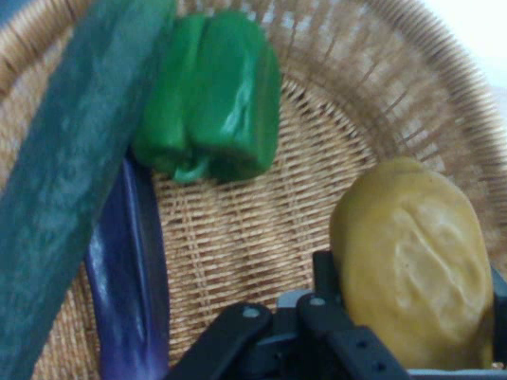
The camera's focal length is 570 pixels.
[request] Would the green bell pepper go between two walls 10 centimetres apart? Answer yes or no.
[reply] Yes.
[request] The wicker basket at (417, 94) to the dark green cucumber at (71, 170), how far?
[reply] 17.0 centimetres.
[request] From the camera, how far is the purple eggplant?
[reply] 28.4 centimetres.
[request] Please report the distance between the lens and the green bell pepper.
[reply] 27.1 centimetres.
